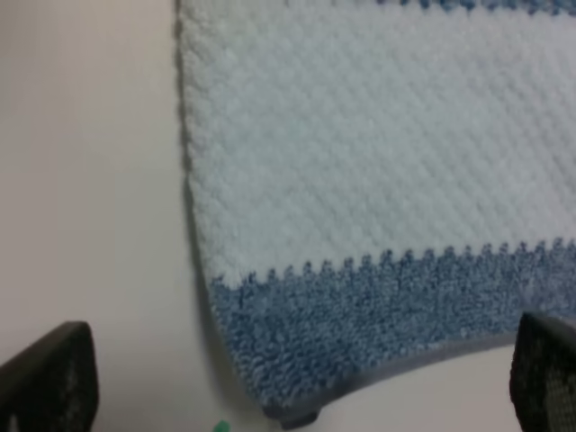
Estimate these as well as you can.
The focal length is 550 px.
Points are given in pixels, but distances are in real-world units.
* **measured distance the spot at [449, 312] to the spot at [379, 246]:** 4.3 centimeters
* **depth to the spot at [393, 160]:** 19.7 centimeters
* **range to the spot at [449, 312]:** 21.8 centimeters
* **viewer distance to the spot at [477, 31]:** 19.2 centimeters
* **estimated depth of the spot at [495, 319]:** 22.4 centimeters
* **the spot at [41, 301] depth (from camera):** 18.6 centimeters
* **camera depth of the spot at [379, 246]:** 20.4 centimeters
